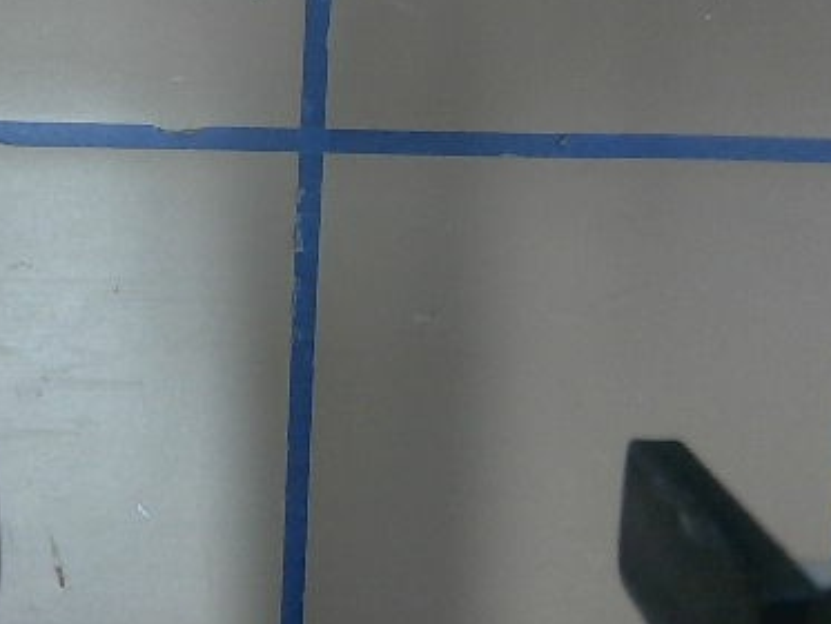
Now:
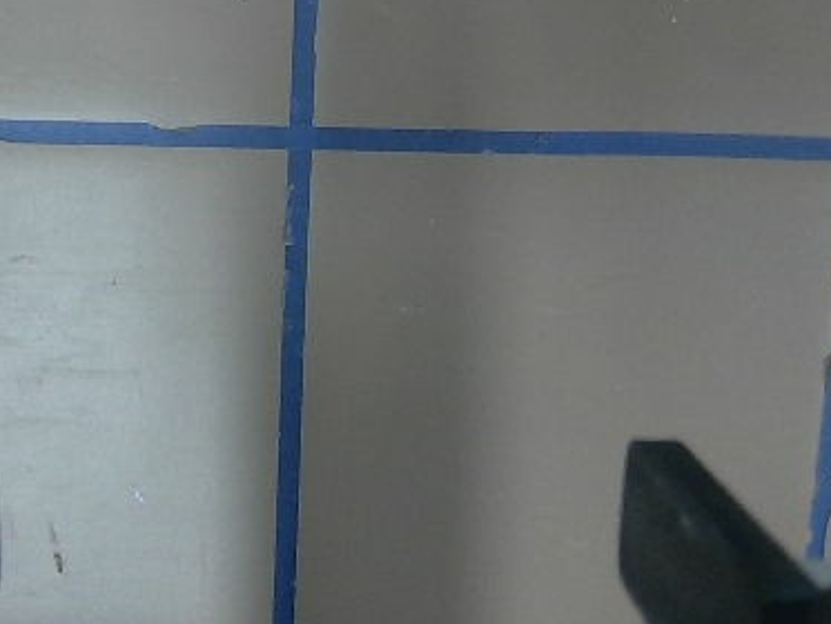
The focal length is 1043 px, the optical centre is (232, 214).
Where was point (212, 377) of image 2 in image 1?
[218, 388]
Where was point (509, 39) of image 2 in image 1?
[531, 36]
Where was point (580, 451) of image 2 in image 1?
[599, 464]
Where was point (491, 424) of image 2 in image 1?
[507, 436]
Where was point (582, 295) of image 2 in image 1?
[604, 304]
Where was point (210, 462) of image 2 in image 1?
[216, 475]
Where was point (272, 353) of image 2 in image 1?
[281, 363]
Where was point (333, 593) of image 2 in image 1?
[342, 608]
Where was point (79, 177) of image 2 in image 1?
[79, 181]
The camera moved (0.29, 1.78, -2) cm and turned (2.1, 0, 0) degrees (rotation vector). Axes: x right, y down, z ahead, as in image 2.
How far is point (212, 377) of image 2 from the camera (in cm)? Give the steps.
In image 1: (218, 388)
Lens distortion: small
Corrected for the turn = (218, 388) rotated by (-2.1, 0, 0) degrees = (218, 428)
Disparity in y = 428 − 377 = 51 px
Pixels from centre = 428 − 214 = 214 px
Depth = (focal length × move down − pixels from centre × move ahead) ÷ disparity = (1043 × 1.78 − 214 × (-2)) ÷ 51 = (1856.54 − (-428)) ÷ 51 = 2284.54 ÷ 51 = 44.8 cm
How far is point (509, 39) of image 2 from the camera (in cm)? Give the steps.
In image 1: (531, 36)
Lens distortion: small
Corrected for the turn = (531, 36) rotated by (-2.1, 0, 0) degrees = (529, 75)
Disparity in y = 75 − 39 = 36 px
Pixels from centre = 75 − 214 = -139 px
Depth = (focal length × move down − pixels from centre × move ahead) ÷ disparity = (1043 × 1.78 − (-139) × (-2)) ÷ 36 = (1856.54 − 278) ÷ 36 = 1578.54 ÷ 36 = 43.8 cm
